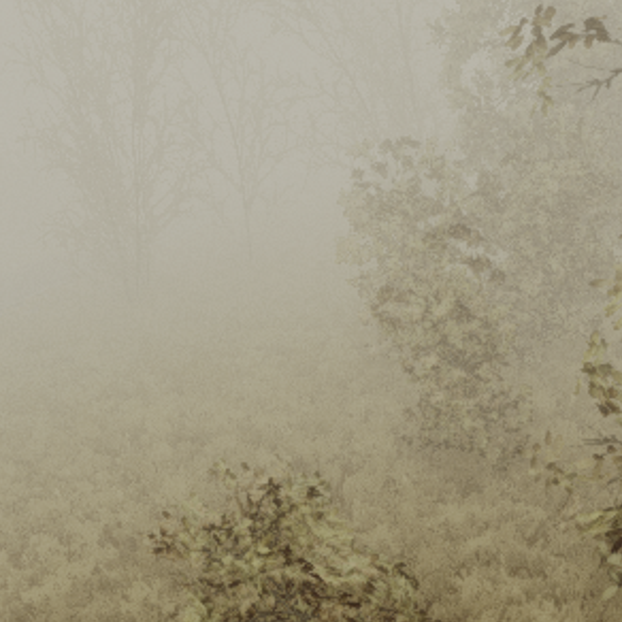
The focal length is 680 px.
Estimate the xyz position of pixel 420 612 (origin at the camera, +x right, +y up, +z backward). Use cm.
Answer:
(93, -255, -553)

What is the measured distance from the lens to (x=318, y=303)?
19.1 metres

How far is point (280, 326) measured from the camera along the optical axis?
1706 cm

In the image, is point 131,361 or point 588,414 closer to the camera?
point 588,414

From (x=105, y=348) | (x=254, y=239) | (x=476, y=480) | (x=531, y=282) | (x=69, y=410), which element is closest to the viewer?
(x=476, y=480)

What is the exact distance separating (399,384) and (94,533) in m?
6.19

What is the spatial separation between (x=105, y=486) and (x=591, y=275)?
8868 millimetres

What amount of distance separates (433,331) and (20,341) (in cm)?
1597

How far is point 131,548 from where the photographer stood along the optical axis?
871 cm

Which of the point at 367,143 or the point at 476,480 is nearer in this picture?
the point at 476,480

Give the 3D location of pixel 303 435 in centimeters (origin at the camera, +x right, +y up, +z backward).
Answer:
(-15, -211, -1127)

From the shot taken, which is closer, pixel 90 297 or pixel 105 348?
pixel 105 348

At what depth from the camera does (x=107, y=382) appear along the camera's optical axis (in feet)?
48.1

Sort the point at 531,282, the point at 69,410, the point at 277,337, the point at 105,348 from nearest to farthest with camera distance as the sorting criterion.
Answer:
the point at 531,282 < the point at 69,410 < the point at 277,337 < the point at 105,348

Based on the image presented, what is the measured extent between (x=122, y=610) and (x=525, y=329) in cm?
906

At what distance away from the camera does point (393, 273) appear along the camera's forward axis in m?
12.0

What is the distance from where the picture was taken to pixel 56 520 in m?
9.12

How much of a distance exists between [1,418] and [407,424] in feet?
28.4

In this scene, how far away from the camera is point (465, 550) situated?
23.1ft

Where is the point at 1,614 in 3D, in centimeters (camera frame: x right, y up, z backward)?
(-375, -364, -737)

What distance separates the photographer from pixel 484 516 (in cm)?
779

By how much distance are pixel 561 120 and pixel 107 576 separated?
31.9 ft

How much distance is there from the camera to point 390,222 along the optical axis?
1230cm
